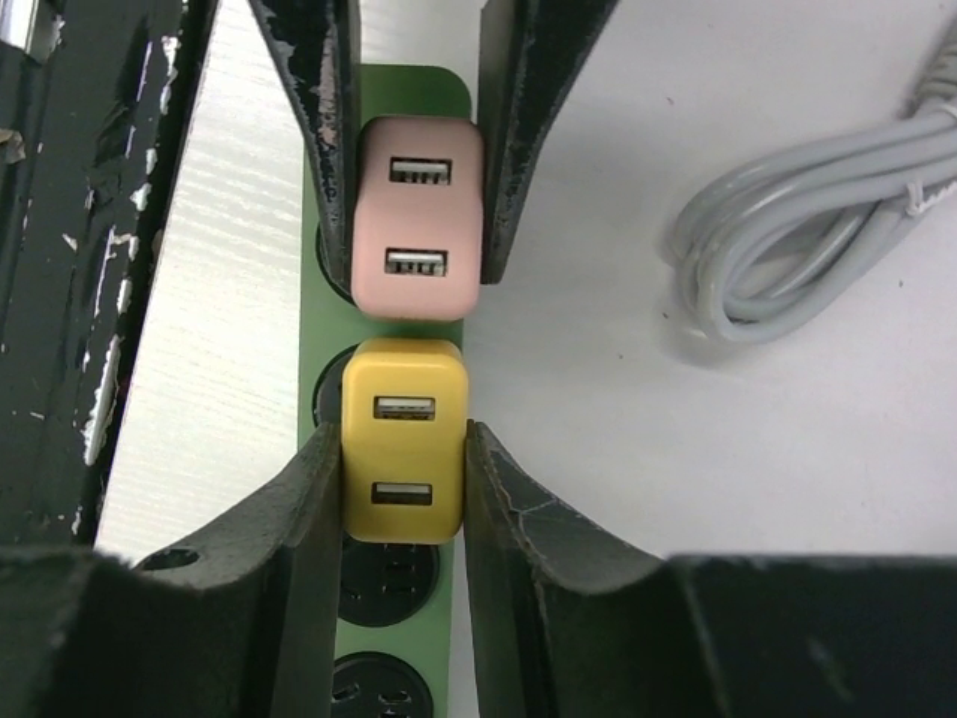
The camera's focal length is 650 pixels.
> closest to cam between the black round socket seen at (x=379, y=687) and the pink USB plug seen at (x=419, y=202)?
The pink USB plug.
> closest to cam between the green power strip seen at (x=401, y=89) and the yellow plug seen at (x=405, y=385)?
The yellow plug.
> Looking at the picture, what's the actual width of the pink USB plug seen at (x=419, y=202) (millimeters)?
25 millimeters.
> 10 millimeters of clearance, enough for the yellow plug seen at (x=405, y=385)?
Nope.
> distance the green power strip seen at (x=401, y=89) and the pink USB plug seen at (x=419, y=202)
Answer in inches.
3 inches.
